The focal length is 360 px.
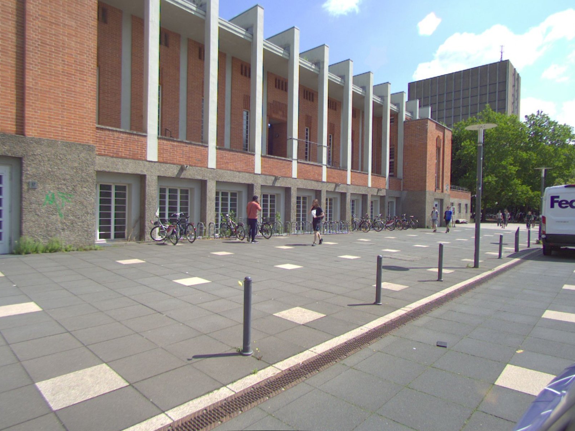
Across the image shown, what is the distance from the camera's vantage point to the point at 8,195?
30.2ft

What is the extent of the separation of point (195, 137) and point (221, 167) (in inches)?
121

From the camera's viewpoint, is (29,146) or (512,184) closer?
(29,146)

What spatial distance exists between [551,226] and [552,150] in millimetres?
55530

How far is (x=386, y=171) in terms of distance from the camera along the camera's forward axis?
96.4 feet

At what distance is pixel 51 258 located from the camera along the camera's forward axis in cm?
861

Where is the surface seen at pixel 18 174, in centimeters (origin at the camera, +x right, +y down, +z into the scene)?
(-728, -107, 928)

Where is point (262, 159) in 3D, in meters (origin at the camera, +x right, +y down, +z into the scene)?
(-1.33, -2.84, 18.73)

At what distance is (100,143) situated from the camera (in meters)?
12.6

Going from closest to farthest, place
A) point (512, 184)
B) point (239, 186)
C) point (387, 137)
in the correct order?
point (239, 186), point (387, 137), point (512, 184)

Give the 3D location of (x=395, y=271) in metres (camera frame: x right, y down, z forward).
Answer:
(2.65, 1.33, 8.94)

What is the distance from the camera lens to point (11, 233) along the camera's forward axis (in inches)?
364

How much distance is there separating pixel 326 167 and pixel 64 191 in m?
15.9

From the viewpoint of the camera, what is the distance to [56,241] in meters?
9.69

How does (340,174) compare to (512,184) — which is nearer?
(340,174)

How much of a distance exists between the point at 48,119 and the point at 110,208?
15.4 feet

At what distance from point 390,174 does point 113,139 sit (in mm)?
25583

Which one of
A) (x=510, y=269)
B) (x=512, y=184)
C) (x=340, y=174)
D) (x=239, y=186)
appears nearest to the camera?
(x=510, y=269)

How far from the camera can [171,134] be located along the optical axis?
1739cm

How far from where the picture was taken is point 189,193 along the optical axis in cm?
1640

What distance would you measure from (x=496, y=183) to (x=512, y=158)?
4.33m

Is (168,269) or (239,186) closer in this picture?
(168,269)

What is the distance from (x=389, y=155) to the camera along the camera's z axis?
97.0ft
